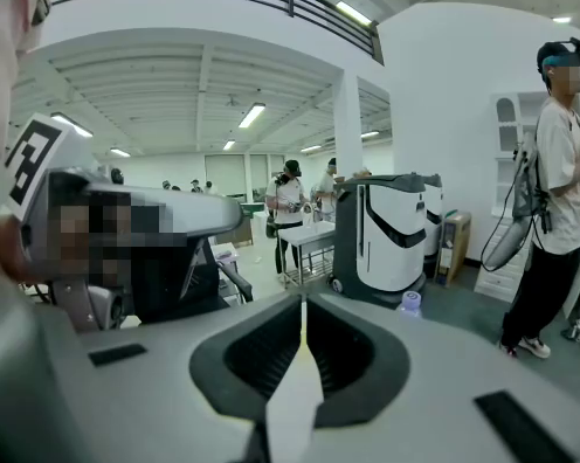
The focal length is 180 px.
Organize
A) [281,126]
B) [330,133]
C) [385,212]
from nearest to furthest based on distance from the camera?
1. [385,212]
2. [281,126]
3. [330,133]

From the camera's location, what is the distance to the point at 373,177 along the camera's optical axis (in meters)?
1.12

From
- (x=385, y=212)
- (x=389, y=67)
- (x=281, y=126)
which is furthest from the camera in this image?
(x=281, y=126)

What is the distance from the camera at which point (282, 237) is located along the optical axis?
1.95 meters

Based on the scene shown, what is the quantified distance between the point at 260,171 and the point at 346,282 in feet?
15.16

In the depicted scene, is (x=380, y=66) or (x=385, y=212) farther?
(x=380, y=66)

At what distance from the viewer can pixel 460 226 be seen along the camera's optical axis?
1.13 m

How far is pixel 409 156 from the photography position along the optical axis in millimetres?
1861

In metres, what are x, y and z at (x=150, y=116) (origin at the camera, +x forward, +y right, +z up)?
(2.433, -2.709, 2.053)

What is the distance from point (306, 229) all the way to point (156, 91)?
2926 millimetres

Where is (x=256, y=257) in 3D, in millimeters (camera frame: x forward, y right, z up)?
(3148, -595, -475)

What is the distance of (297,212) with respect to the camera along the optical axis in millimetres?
2210

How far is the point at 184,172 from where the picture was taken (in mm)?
4746

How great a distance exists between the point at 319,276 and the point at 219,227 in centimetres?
195.6

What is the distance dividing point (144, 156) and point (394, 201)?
20.333ft

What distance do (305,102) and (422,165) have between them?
2364 mm

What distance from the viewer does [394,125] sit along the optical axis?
1.92 metres

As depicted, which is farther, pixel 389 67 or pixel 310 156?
pixel 310 156

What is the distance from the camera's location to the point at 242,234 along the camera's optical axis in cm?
369.1

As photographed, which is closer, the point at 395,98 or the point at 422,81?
the point at 422,81

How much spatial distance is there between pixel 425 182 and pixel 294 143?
178.11 inches

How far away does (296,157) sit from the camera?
208.41 inches

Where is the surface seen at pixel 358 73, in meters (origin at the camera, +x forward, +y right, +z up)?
(1.528, 0.813, 1.919)
